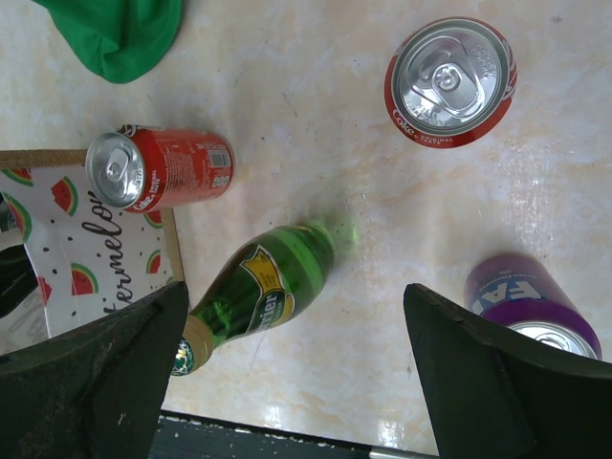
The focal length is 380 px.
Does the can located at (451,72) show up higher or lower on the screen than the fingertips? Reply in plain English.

In the frame, the can located at (451,72) appears higher than the fingertips.

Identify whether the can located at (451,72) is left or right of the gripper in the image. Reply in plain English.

From the hand's current position, the can located at (451,72) is to the right.

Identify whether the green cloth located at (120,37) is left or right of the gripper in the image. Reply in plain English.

From the hand's current position, the green cloth located at (120,37) is to the left.

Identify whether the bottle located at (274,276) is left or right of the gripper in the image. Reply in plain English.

From the hand's current position, the bottle located at (274,276) is to the left.

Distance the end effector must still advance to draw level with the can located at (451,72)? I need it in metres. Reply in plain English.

Measured along the approach axis, the fingertips are short of the can located at (451,72) by 0.094 m.

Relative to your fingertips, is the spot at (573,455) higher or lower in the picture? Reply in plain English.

The spot at (573,455) is lower in the picture.

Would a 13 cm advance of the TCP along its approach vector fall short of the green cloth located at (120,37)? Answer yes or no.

Yes.

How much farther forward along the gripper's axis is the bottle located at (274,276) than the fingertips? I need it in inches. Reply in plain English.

For the fingertips to be even with the bottle located at (274,276), the arm must advance 2.1 in.

